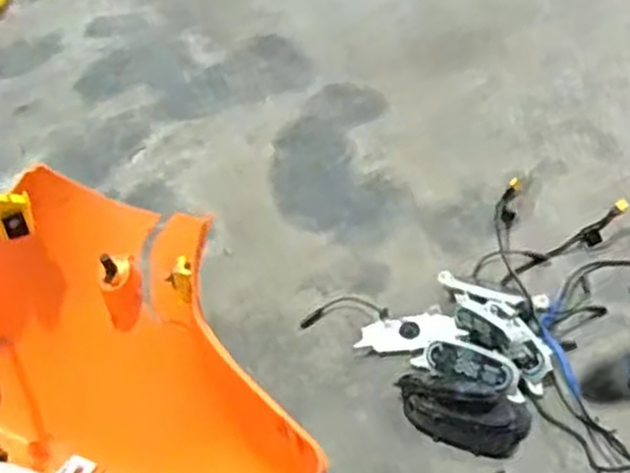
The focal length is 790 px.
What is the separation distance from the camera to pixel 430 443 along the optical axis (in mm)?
953

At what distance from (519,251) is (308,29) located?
727mm

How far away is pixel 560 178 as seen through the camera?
1.260 metres

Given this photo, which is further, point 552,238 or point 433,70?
point 433,70

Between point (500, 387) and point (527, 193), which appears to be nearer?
point (500, 387)

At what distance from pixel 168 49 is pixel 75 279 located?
1.305m

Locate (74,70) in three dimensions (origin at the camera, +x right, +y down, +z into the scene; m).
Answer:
(-0.494, -0.340, 1.654)

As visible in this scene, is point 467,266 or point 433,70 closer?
point 467,266

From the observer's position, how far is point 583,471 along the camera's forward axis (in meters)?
0.913

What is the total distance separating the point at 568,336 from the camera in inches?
40.63

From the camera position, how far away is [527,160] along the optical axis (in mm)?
1298

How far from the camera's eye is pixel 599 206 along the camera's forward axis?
1.202 m

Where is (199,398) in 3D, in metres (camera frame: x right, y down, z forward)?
(-0.056, 0.080, 0.387)

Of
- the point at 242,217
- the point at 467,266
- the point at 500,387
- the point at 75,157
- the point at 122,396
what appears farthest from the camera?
the point at 75,157

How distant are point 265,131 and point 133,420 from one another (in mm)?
1082

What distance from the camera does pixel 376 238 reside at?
1211mm

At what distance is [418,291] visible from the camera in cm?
111.8

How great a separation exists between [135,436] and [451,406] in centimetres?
64.5

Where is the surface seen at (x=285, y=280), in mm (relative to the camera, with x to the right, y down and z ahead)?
(-43, 67, 1174)

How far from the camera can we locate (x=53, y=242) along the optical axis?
429mm

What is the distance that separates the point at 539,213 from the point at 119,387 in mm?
919

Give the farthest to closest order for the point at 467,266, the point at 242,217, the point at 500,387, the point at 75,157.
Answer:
the point at 75,157
the point at 242,217
the point at 467,266
the point at 500,387

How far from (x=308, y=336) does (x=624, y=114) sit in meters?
0.684
